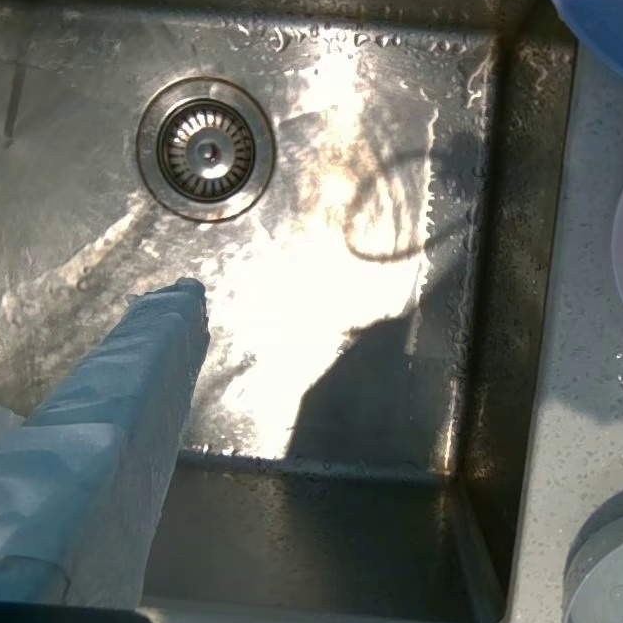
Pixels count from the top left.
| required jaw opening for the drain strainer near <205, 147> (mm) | 115 |
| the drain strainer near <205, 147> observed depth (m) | 0.546 |
